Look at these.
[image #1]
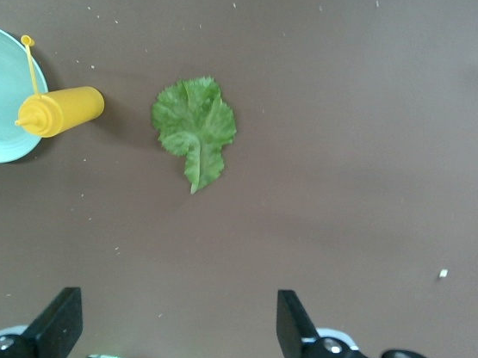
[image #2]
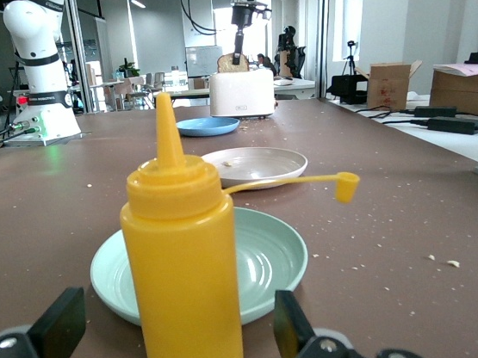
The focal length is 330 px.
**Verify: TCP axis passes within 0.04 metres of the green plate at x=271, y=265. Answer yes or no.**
no

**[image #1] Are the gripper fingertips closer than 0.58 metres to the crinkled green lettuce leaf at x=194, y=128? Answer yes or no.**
yes

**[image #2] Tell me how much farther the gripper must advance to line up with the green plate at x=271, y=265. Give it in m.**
0.145 metres

